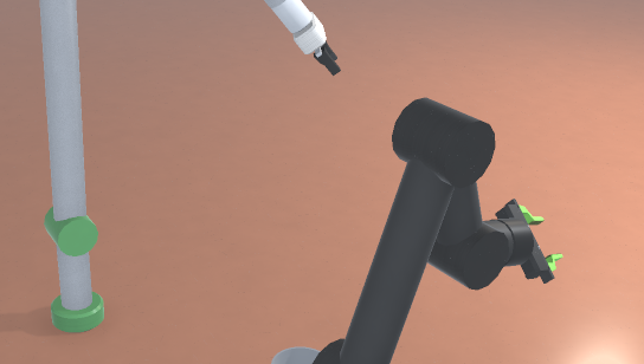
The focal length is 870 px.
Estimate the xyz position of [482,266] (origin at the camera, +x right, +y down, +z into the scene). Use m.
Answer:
(0.208, 0.110, 1.129)

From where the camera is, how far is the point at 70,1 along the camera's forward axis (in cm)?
121.8

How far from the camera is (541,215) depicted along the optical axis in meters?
1.893

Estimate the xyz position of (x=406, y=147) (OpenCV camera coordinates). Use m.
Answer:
(0.102, -0.042, 1.053)

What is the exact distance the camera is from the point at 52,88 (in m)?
1.259

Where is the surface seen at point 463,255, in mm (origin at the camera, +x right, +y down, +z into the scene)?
(179, 94, 1106)

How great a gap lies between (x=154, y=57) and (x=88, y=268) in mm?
1496

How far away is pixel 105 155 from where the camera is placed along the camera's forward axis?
81.51 inches

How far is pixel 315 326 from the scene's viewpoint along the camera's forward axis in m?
1.469

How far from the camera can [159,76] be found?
2621 millimetres

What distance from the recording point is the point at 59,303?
143.2 cm

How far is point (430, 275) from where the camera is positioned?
1639mm

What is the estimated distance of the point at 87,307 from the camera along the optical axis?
1.424 m
